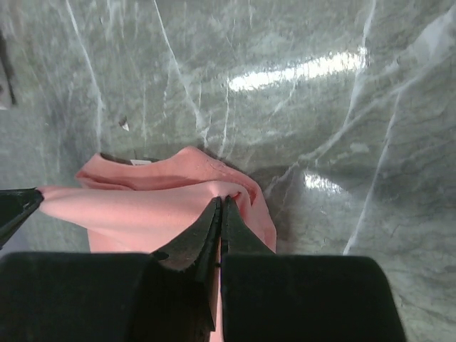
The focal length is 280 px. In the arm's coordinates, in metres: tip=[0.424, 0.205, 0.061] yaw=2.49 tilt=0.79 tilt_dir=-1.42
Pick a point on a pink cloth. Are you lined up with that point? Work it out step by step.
Pink cloth: at (132, 208)
Going straight down, the gripper lands at: (267, 177)
Offset right in the image ≈ -0.091 m
Offset up in the image ≈ -0.031 m
Image right, in the arm's axes = (cos(yaw), sin(yaw)) = (cos(2.49), sin(2.49)) = (-0.795, 0.606)
Image up, in the arm's axes = (-sin(yaw), cos(yaw)) = (-0.606, -0.795)
Move = offset right · image right + offset up · image up = -0.091 · (-0.795, 0.606) + (-0.031) · (-0.606, -0.795) = (0.091, -0.031) m
New position = tip + move = (0.424, 0.205) + (0.091, -0.031) = (0.515, 0.174) m
Length of the move = √(0.091² + (-0.031)²) = 0.096 m
Lined up (within 0.02 m)? 0.096 ≥ 0.02, so no
